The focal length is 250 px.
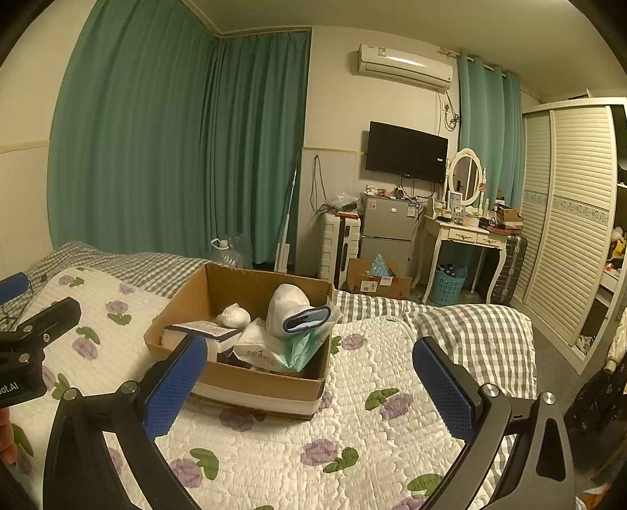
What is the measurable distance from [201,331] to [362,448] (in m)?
0.242

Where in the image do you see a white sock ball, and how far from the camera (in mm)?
[234,315], 349 mm

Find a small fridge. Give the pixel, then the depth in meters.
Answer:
(385,231), 1.784 meters

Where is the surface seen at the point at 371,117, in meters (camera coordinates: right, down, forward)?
(0.503, -1.199, 1.870)

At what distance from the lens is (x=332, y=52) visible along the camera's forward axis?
1.712m

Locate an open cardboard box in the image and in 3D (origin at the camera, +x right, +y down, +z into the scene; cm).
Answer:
[267, 385], at (-4.9, 13.8, 23.1)

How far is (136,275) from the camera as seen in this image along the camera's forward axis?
19.09 inches

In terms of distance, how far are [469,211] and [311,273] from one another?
159.1 centimetres

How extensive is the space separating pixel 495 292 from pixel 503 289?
10.2 centimetres

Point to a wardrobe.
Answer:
(567, 220)

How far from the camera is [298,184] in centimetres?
211.1

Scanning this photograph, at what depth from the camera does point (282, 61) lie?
1787 mm

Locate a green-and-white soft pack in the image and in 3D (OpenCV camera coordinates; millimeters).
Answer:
(279,351), at (-42, 119, 286)

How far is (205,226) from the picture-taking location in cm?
223.7

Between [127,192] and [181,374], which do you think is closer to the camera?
[181,374]

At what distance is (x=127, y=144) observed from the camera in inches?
41.05

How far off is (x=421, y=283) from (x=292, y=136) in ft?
5.866

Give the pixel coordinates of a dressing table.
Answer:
(463, 231)

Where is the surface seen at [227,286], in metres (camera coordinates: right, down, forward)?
(-0.146, 0.053, 0.400)

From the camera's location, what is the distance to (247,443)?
0.231 m

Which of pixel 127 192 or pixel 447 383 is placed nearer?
pixel 447 383

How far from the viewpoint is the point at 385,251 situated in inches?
71.95

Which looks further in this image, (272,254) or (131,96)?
(272,254)
